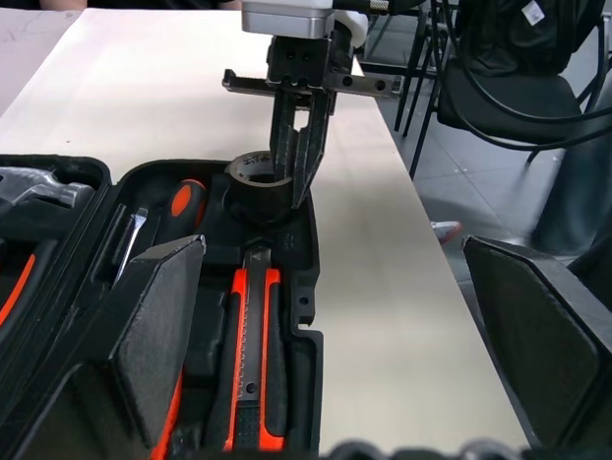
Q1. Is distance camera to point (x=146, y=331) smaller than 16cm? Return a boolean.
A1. true

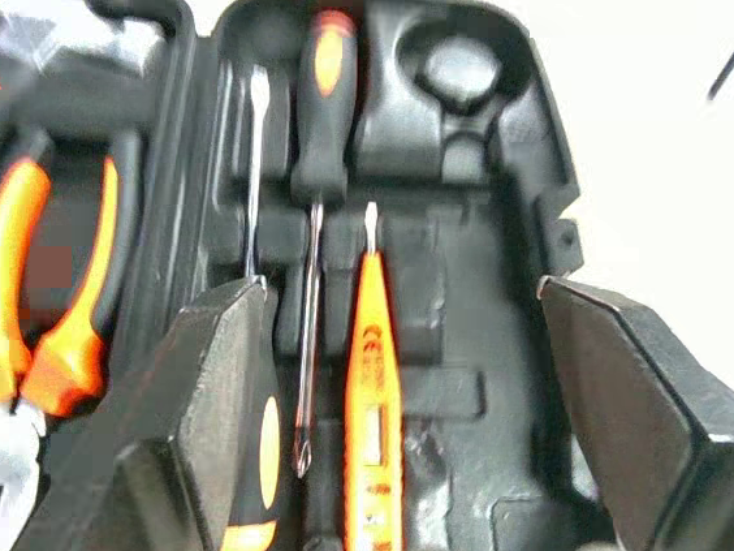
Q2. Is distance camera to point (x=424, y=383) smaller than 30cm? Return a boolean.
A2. true

